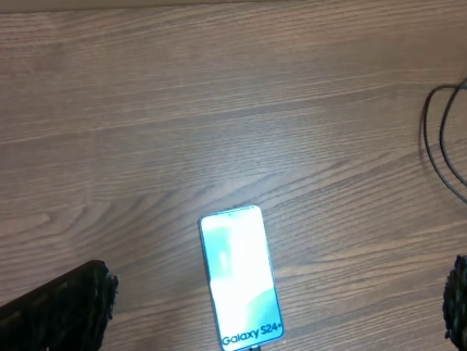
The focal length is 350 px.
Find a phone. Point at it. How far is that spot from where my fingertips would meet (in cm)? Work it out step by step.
Where the fingertips would meet: at (280, 281), depth: about 9.5 cm
Phone: at (234, 237), depth: about 43.0 cm
Forward = object depth - fingertip depth = 43.0 - 9.5 = 33.5 cm
Right of the fingertips: about -6.0 cm
Down from the fingertips: about 6.5 cm
Distance = sqrt(forward^2 + right^2 + down^2) = sqrt(33.5^2 + (-6.0)^2 + 6.5^2) = 34.6 cm
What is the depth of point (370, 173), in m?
0.503
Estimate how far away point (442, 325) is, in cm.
47.6
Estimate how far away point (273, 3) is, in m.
0.530
